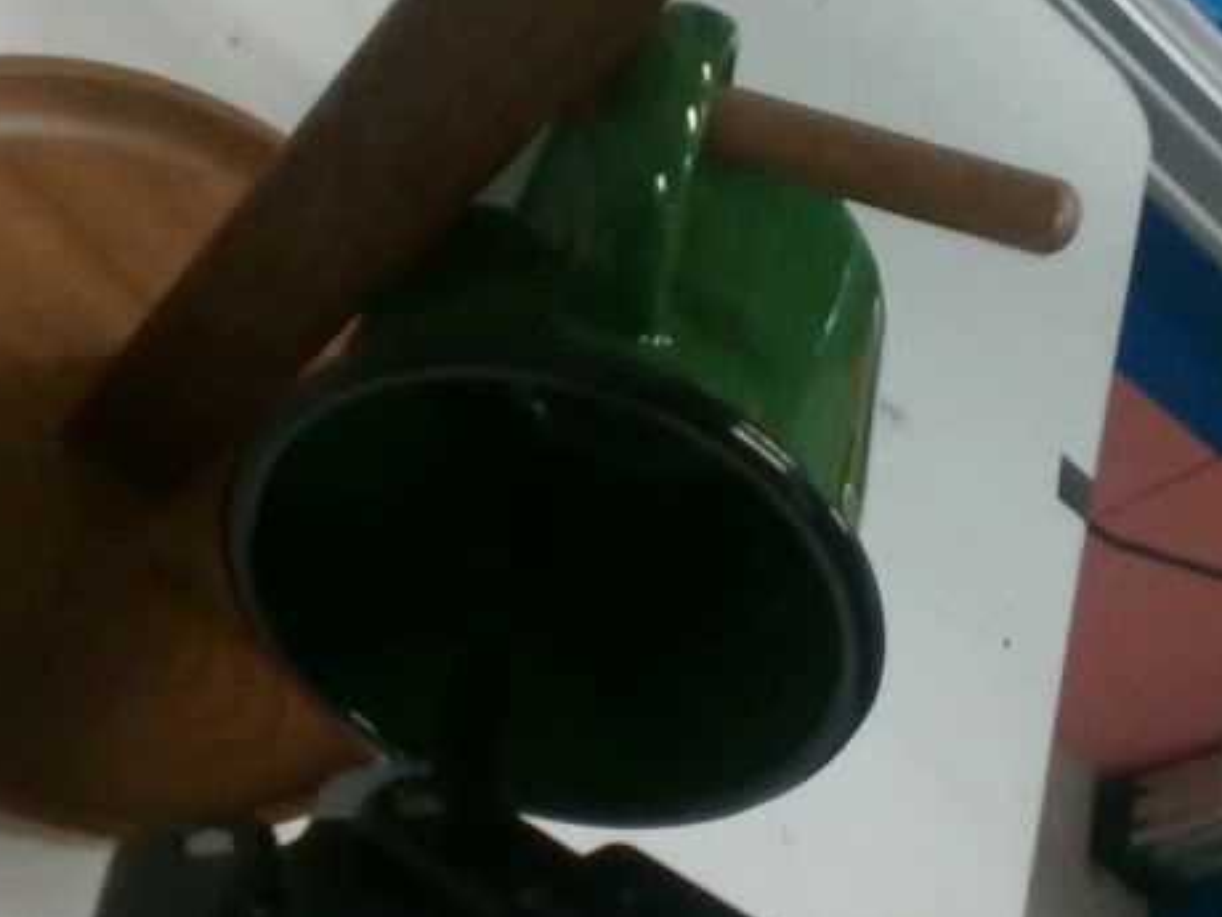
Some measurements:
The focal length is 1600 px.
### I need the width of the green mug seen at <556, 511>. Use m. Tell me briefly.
Edge to edge, the green mug seen at <556, 511> spans 0.109 m.

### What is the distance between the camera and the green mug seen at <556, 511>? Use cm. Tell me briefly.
The green mug seen at <556, 511> lies at roughly 28.6 cm from the camera.

